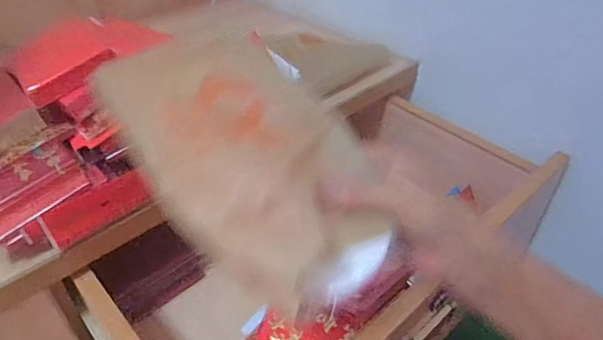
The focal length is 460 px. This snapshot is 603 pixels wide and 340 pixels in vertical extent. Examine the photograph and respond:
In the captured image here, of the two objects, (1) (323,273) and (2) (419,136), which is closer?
(1) (323,273)

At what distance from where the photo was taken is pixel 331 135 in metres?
0.332

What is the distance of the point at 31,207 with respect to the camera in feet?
1.251

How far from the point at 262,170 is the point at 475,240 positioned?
5.38 inches

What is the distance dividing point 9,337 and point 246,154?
11.82 inches

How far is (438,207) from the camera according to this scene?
28.8 centimetres

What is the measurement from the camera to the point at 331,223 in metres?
0.297

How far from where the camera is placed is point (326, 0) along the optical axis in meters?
0.754

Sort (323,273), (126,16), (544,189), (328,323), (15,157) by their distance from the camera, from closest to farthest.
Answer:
(323,273) < (15,157) < (328,323) < (544,189) < (126,16)

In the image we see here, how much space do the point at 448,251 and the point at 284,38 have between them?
1.400 ft

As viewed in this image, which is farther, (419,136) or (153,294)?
(419,136)

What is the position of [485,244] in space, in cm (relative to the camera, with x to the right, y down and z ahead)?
(11.3, 4.6, 28.6)

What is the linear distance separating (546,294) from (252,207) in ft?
0.638

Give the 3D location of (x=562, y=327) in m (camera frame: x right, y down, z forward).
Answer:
(0.168, 0.102, 0.300)

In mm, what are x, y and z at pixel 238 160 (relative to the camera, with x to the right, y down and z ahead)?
(-38, -6, 281)

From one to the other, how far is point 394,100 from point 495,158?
16.3 centimetres

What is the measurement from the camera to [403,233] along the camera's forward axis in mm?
303

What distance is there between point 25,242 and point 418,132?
1.559 ft

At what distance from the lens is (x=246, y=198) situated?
272 millimetres

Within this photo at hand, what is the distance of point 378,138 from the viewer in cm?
68.2

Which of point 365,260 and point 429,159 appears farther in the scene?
point 429,159

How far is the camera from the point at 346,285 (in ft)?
0.929

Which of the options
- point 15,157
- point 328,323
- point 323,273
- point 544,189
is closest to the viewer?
point 323,273
